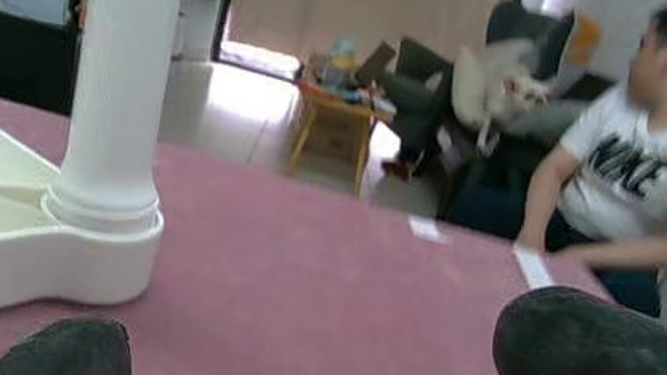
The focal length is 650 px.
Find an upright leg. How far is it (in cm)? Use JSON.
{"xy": [125, 69], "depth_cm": 29.3}
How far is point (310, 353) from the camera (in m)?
0.399
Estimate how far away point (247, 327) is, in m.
0.407
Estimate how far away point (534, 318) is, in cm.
9.2
